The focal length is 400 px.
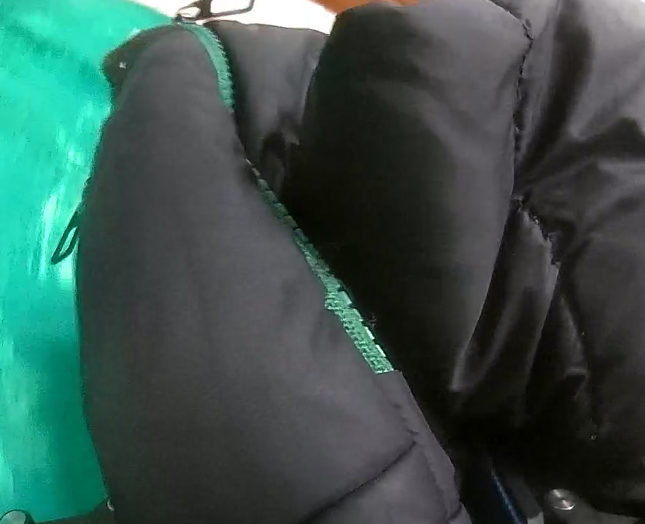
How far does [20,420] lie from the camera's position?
0.182 meters

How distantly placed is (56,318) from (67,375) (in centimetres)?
4.4

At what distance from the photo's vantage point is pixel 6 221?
9.93 inches

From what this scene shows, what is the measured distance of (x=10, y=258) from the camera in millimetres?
240

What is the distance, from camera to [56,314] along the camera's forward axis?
0.801 feet

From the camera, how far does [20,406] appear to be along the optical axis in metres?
0.187

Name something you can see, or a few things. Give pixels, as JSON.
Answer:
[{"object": "black puffy jacket", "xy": [239, 379]}]

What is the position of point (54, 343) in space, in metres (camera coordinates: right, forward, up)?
(-0.183, 0.231, -0.049)

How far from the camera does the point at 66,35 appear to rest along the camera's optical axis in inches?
18.16

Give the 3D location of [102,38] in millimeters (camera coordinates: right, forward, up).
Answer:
(-348, 512, 369)

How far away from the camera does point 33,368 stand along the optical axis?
0.210 m

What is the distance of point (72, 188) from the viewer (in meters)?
0.316
